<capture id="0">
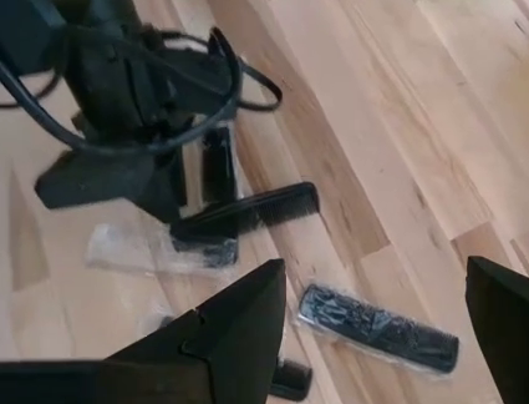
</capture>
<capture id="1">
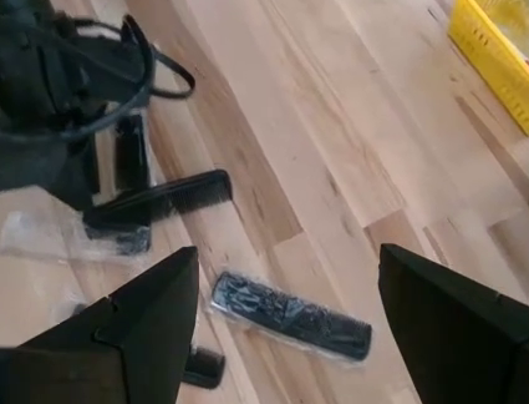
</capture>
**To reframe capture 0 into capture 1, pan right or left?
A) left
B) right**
B) right

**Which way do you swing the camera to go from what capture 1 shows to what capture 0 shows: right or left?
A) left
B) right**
A) left

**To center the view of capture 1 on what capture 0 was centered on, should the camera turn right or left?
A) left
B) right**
A) left

